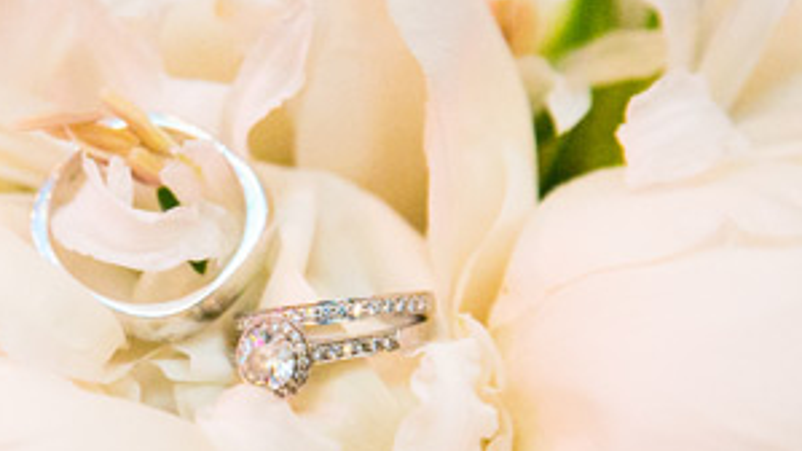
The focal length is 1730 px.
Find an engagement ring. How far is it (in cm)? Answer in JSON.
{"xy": [344, 339], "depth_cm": 16.9}
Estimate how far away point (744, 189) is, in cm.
16.9
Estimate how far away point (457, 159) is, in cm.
17.5
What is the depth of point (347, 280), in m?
0.18
